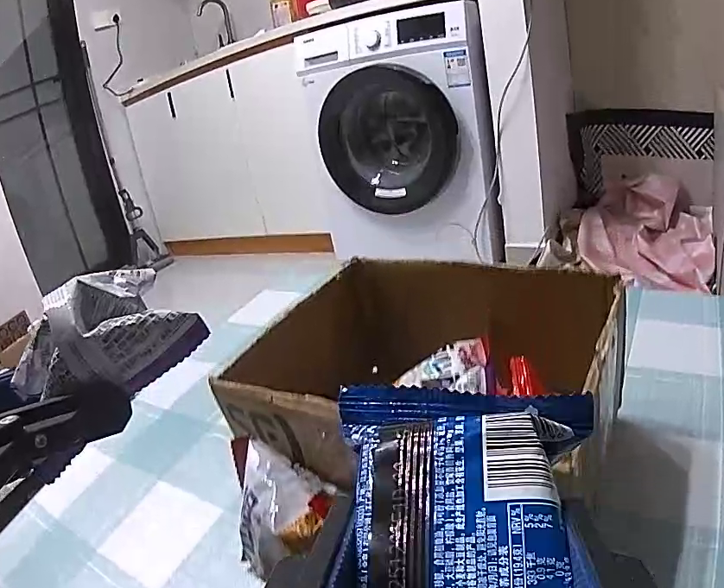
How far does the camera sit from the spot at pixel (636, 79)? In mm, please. 1851 mm.
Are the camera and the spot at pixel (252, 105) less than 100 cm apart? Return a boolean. False
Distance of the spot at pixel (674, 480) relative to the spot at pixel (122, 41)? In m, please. 3.304 m.
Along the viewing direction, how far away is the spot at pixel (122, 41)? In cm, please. 263.9 cm.
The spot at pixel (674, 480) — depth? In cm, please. 28.2 cm.
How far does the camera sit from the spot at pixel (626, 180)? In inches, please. 77.2 in.
